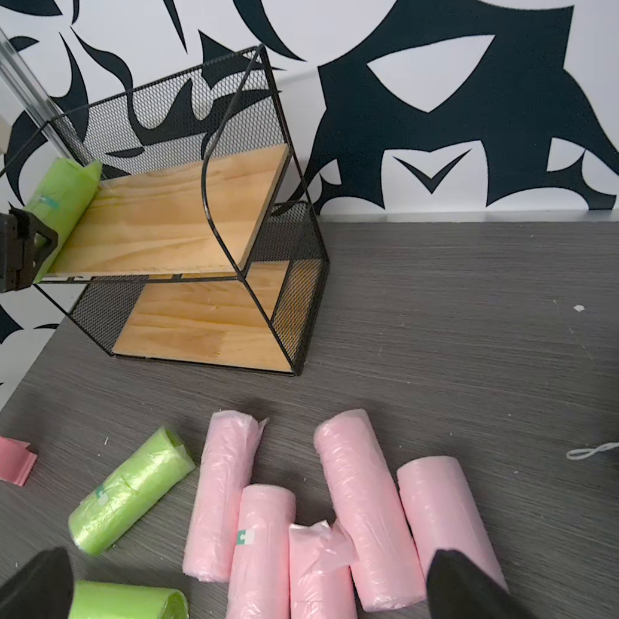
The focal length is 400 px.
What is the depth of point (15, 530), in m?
0.494
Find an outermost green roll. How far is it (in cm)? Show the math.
Location: (140, 482)
Endpoints: (111, 473), (146, 511)
Span in the image = sqrt((146 - 111)^2 + (511 - 473)^2) = 52 px
Real span ≈ 5.1 cm
Depth = focal length * real span / span in the image = 400 * 5.1 / 52 = 39.2 cm
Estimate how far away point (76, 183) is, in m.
0.443
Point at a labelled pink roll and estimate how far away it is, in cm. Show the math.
Location: (363, 490)
Endpoints: (338, 519), (400, 502)
Span in the image = sqrt((400 - 338)^2 + (519 - 502)^2) = 64 px
Real span ≈ 5.0 cm
Depth = focal length * real span / span in the image = 400 * 5.0 / 64 = 31.2 cm
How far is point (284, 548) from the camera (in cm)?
32.5
